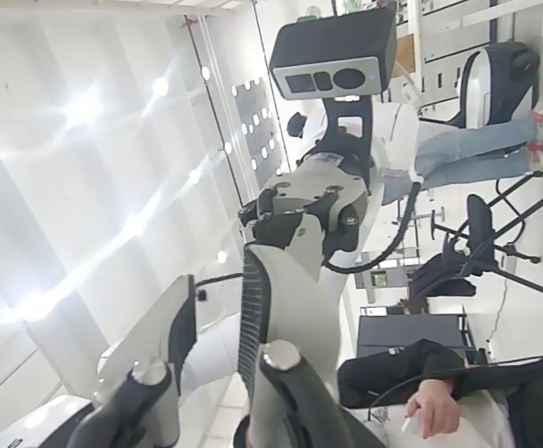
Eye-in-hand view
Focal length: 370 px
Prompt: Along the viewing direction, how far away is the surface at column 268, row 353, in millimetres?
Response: Looks like 83 millimetres.

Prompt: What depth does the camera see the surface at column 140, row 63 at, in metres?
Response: Its depth is about 5.706 metres.

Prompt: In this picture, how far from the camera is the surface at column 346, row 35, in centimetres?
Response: The surface at column 346, row 35 sits about 23.5 centimetres away.

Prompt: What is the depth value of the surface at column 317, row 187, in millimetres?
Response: It's 276 millimetres away.

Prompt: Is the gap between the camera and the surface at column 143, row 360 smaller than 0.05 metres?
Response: No.

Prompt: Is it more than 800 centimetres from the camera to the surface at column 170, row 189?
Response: No.

